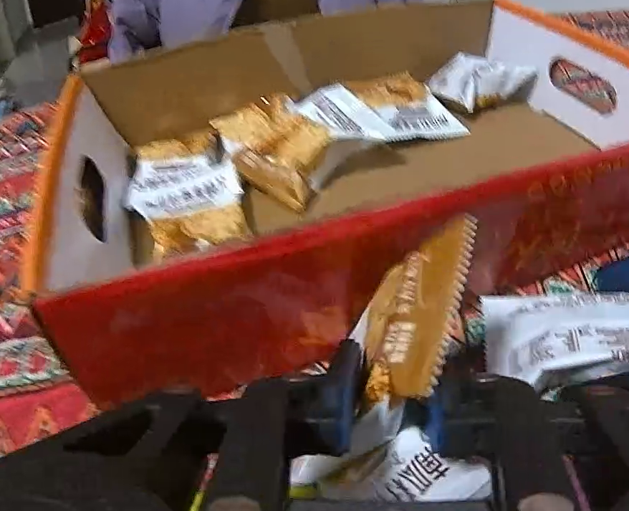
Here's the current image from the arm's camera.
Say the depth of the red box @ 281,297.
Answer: The camera sees the red box @ 281,297 at a depth of 182 mm.
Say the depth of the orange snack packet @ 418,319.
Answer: The camera sees the orange snack packet @ 418,319 at a depth of 134 mm.
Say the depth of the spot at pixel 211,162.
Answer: The camera sees the spot at pixel 211,162 at a depth of 314 mm.
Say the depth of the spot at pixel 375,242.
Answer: The camera sees the spot at pixel 375,242 at a depth of 179 mm.
